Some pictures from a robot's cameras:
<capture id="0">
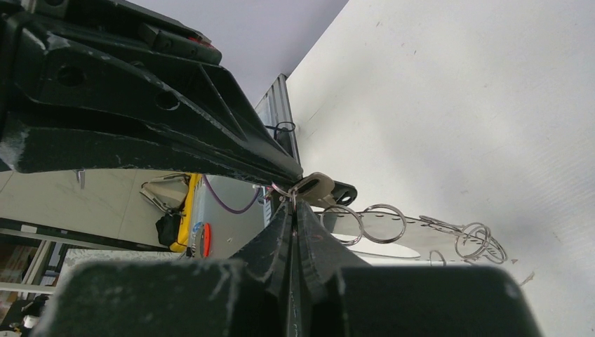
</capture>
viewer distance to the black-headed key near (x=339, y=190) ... 176 mm.
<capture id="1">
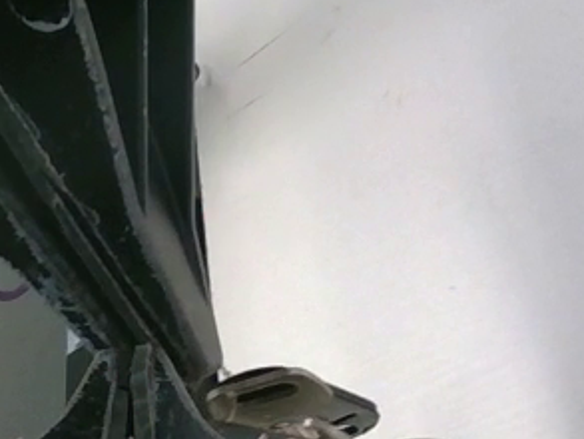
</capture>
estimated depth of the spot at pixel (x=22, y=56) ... 115 mm.
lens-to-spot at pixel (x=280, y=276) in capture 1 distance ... 495 mm.
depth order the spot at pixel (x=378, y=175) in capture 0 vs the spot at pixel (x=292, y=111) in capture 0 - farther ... The spot at pixel (x=292, y=111) in capture 0.
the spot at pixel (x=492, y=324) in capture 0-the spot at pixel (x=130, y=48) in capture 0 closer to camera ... The spot at pixel (x=492, y=324) in capture 0.
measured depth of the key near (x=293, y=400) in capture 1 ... 167 mm.
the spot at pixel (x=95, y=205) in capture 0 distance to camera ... 2632 mm.
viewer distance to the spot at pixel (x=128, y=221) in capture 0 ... 2726 mm.
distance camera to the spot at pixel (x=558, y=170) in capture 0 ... 252 mm.
